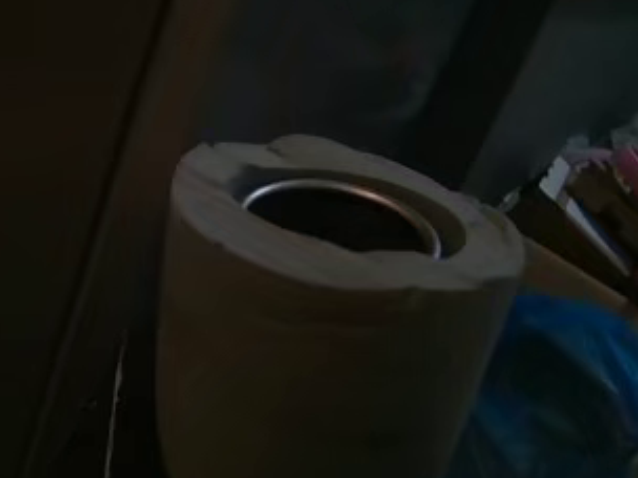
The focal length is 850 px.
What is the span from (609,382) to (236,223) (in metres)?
1.293

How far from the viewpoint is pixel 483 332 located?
65mm

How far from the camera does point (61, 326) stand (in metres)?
0.717

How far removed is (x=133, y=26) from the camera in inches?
23.39

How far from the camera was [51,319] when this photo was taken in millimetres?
722

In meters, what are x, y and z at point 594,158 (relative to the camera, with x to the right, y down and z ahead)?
(0.455, -0.139, 1.503)

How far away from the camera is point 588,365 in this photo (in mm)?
1289

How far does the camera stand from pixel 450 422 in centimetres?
6.6

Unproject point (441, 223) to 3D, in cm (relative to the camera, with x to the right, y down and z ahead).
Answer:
(1.0, -0.1, 7.2)

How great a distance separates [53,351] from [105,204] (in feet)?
0.527

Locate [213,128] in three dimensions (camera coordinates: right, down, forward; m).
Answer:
(-0.078, -0.081, 0.622)

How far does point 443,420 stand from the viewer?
0.065 meters

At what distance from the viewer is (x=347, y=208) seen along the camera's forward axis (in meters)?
0.077

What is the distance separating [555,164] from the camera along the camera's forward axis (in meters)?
1.537
